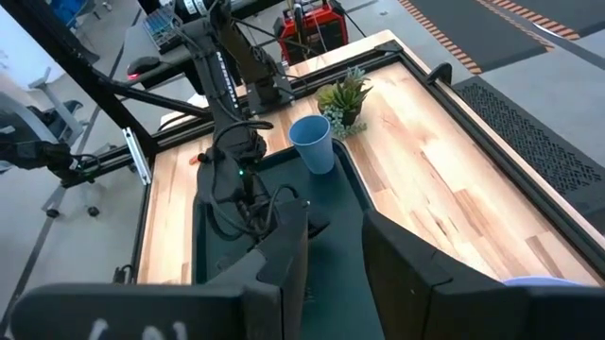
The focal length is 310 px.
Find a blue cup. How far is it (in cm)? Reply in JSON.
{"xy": [309, 128], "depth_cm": 63.3}
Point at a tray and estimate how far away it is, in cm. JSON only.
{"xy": [338, 310], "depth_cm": 46.8}
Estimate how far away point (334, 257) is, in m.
0.525
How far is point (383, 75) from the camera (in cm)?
81.6
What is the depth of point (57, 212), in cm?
205.5
